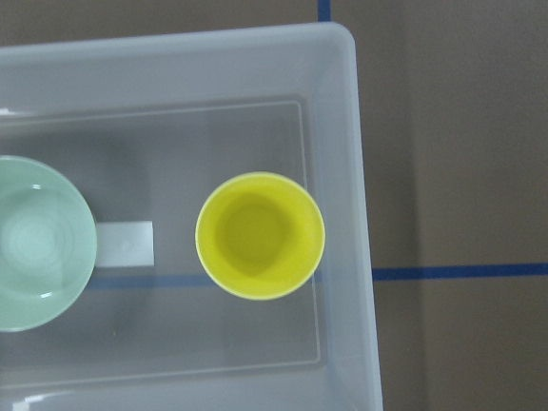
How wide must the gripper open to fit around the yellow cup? 7.7 centimetres
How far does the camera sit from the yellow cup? 34.0 centimetres
